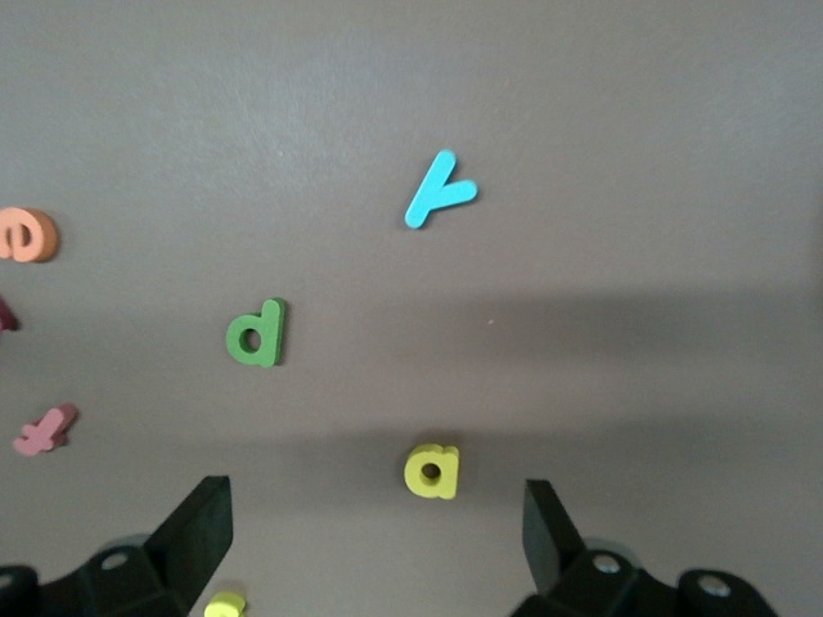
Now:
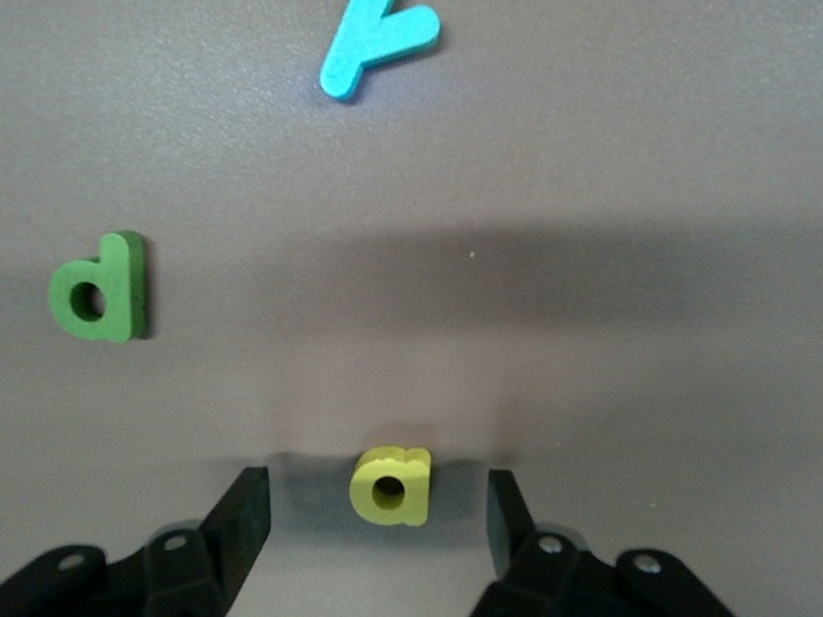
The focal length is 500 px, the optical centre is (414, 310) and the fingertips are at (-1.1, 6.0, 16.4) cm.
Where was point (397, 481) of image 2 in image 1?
[437, 467]
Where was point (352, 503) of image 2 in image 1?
[405, 480]
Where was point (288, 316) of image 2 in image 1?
[372, 354]
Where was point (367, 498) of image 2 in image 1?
[415, 477]
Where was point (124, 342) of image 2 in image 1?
[269, 367]
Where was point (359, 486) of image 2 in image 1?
[410, 469]
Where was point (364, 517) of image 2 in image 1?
[412, 491]
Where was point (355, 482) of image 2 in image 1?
[408, 466]
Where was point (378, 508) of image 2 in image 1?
[422, 484]
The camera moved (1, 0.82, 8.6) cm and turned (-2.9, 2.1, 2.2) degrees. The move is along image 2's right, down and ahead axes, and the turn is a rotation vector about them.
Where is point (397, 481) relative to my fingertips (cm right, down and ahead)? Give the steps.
Same point in image 1: (437, 467)
Lens distortion: small
Without the rotation = (437, 467) rotated by (2.9, -2.1, -2.2) degrees = (424, 439)
Disparity in y = 439 - 481 = -42 px
Pixels from centre = 439 - 310 = 129 px
Depth = (focal length * move down - pixels from centre * move ahead) / disparity = (500 * 0.82 - 129 * 8.6) / (-42) = (410 - 1109.4) / (-42) = -699.4 / (-42) = 16.7 cm
Right of the camera = (x - centre x) * depth / focal length = (397 - 414) * 16.7 / 500 = -0.6 cm
Down from the camera = (y - centre y) * depth / focal length = (481 - 310) * 16.7 / 500 = 5.7 cm
Offset = (right, down, depth) - fingertips = (-0.6, 5.7, 16.7) - (-1.1, 6.0, 16.4) = (0.5, -0.3, 0.3) cm
Between the fingers? yes
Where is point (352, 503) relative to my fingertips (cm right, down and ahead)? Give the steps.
Same point in image 1: (405, 480)
Lens distortion: small
Without the rotation = (405, 480) rotated by (2.9, -2.1, -2.2) degrees = (393, 453)
Disparity in y = 453 - 503 = -50 px
Pixels from centre = 453 - 310 = 143 px
Depth = (focal length * move down - pixels from centre * move ahead) / disparity = (500 * 0.82 - 143 * 8.6) / (-50) = (410 - 1229.8) / (-50) = -819.8 / (-50) = 16.4 cm
Right of the camera = (x - centre x) * depth / focal length = (352 - 414) * 16.4 / 500 = -2.0 cm
Down from the camera = (y - centre y) * depth / focal length = (503 - 310) * 16.4 / 500 = 6.3 cm
Offset = (right, down, depth) - fingertips = (-2.0, 6.3, 16.4) - (-1.1, 6.0, 16.4) = (-0.9, 0.3, 0.0) cm
Between the fingers? yes
